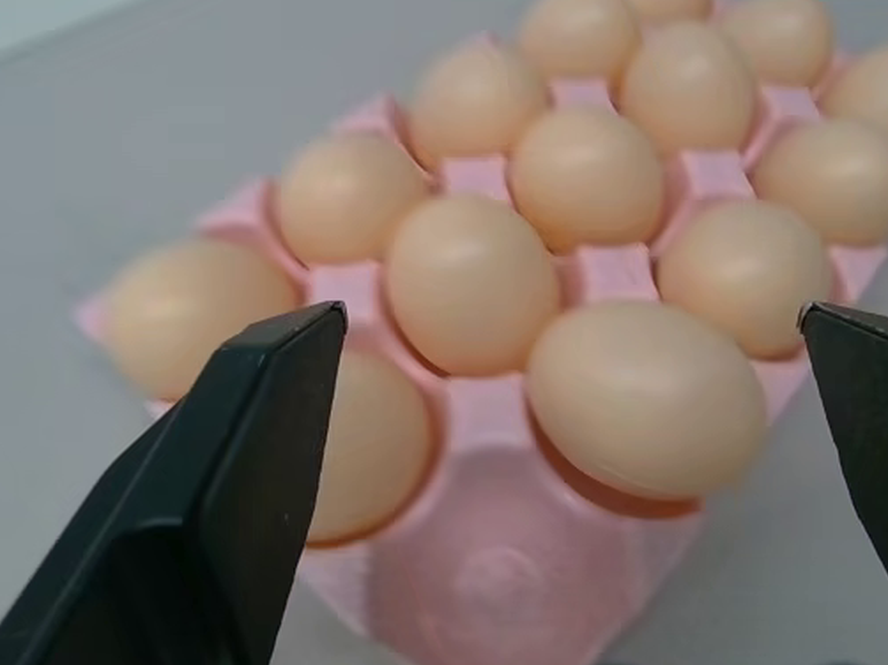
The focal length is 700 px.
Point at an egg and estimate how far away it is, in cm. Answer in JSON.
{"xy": [643, 395], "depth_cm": 13.2}
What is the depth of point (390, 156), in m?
0.173
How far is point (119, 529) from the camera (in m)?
0.058
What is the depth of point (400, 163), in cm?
17.3
